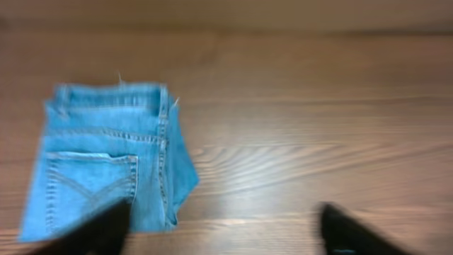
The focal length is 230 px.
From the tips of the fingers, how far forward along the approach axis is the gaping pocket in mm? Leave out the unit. 211
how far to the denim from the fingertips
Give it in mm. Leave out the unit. 310
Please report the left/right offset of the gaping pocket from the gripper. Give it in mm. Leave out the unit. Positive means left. +208
